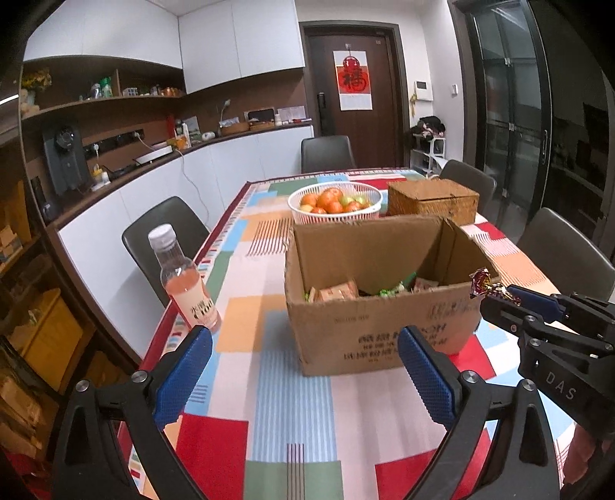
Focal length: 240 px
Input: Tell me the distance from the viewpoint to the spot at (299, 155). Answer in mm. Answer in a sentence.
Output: The distance from the camera to the spot at (299, 155) is 1838 mm.
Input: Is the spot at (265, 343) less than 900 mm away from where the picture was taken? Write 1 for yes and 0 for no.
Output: 1
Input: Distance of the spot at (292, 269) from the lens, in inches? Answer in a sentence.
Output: The spot at (292, 269) has a depth from the camera of 10.4 in.
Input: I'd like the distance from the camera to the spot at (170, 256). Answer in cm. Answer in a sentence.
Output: The camera is separated from the spot at (170, 256) by 29.6 cm.
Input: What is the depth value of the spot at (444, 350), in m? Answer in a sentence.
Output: Along the camera's viewing axis, the spot at (444, 350) is 0.263 m out.
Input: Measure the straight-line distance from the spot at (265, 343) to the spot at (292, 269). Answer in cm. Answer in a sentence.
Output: A string stretched from the spot at (265, 343) to the spot at (292, 269) would measure 15.4 cm.
